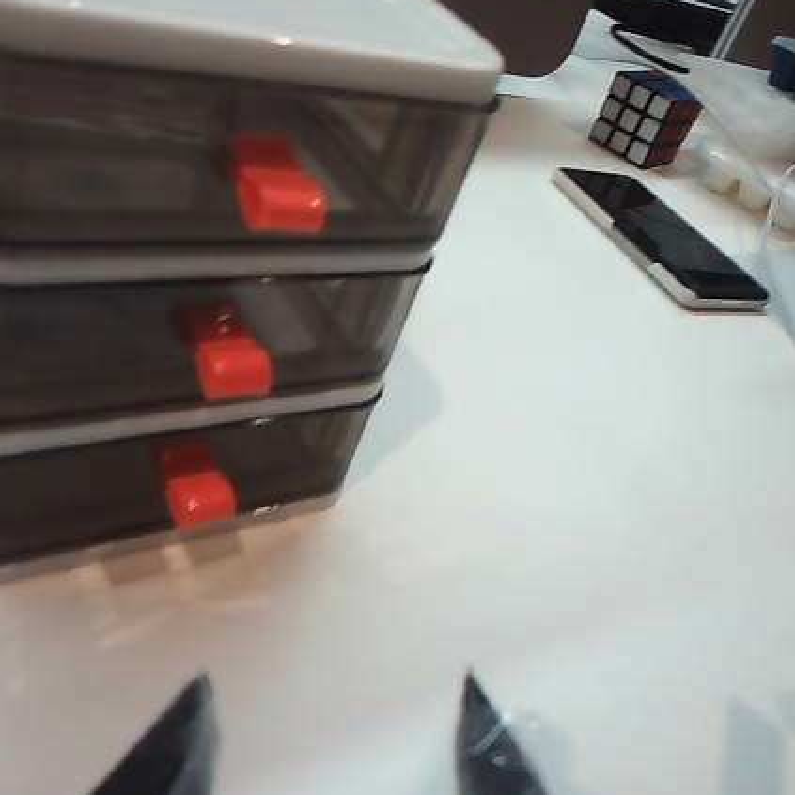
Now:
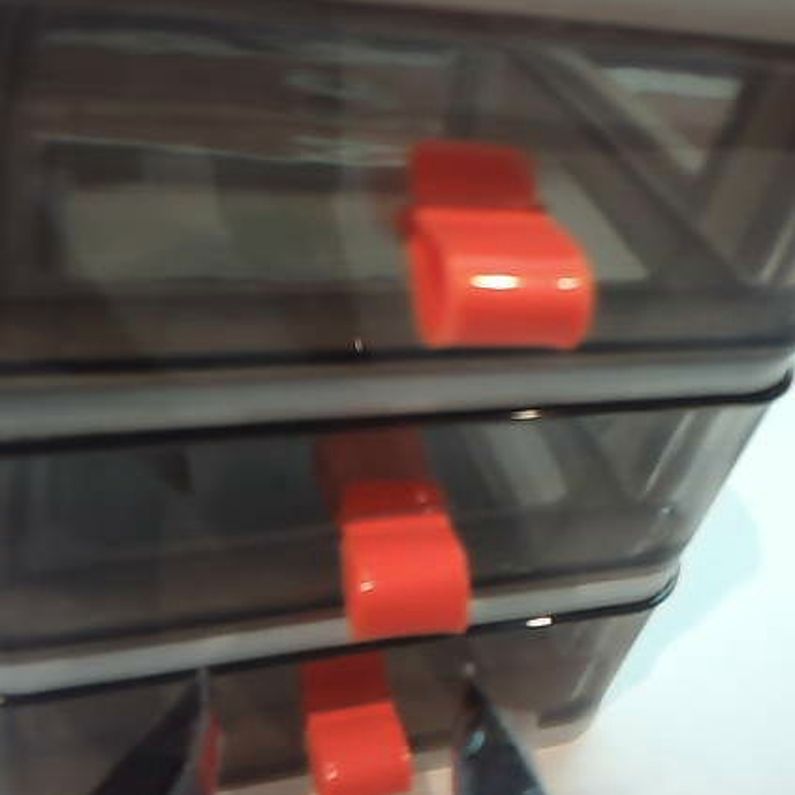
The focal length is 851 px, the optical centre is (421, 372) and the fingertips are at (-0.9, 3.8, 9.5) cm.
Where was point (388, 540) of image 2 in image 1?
[225, 348]
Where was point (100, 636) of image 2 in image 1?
[50, 417]
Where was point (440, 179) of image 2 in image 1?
[249, 152]
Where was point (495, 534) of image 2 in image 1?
[279, 357]
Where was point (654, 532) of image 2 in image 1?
[367, 362]
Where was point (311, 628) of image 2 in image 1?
[175, 415]
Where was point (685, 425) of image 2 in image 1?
[378, 290]
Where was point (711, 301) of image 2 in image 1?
[387, 220]
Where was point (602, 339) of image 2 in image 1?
[331, 236]
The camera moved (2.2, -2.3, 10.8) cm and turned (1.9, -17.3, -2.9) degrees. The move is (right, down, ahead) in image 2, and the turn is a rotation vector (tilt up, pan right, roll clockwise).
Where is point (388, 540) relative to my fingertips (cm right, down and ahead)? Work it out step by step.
Match in image 1: (225, 348)
Lens distortion: small
With the camera's turn undone = (225, 348) rotated by (-1.9, 17.3, 2.9) degrees = (486, 373)
Shift in y = 373 - 540 = -167 px
Pixels from centre = 373 - 372 = 1 px
Depth = (focal length × move down - pixels from centre × move ahead) / shift = (851 × (-2.3) - 1 × 10.8) / (-167) = (-1957.3 - 10.8) / (-167) = -1968.1 / (-167) = 11.8 cm
Right of the camera = (x - centre x) × depth / focal length = (388 - 421) × 11.8 / 851 = -0.5 cm
Down from the camera = (y - centre y) × depth / focal length = (540 - 372) × 11.8 / 851 = 2.3 cm
From the fingertips = (right, down, depth) - fingertips = (-0.5, 2.3, 11.8) - (-0.9, 3.8, 9.5) = (0.4, -1.5, 2.3) cm
Is that point where the fingertips would close? no
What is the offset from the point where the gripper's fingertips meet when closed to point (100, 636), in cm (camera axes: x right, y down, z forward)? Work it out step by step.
Match in image 1: (50, 417)
Lens distortion: small
With the camera's turn undone = (50, 417) rotated by (-1.9, 17.3, 2.9) degrees = (325, 430)
Shift in x = 325 - 100 = 225 px
Pixels from centre = 325 - 421 = -96 px
Depth = (focal length × move right - pixels from centre × move ahead) / shift = (851 × 2.2 - (-96) × 10.8) / 225 = (1872.2 - (-1036.8)) / 225 = 2909 / 225 = 12.9 cm
Right of the camera = (x - centre x) × depth / focal length = (100 - 421) × 12.9 / 851 = -4.9 cm
Down from the camera = (y - centre y) × depth / focal length = (636 - 372) × 12.9 / 851 = 4.0 cm
From the fingertips = (right, down, depth) - fingertips = (-4.9, 4.0, 12.9) - (-0.9, 3.8, 9.5) = (-4.0, 0.2, 3.4) cm
Is that point where the fingertips would close? no
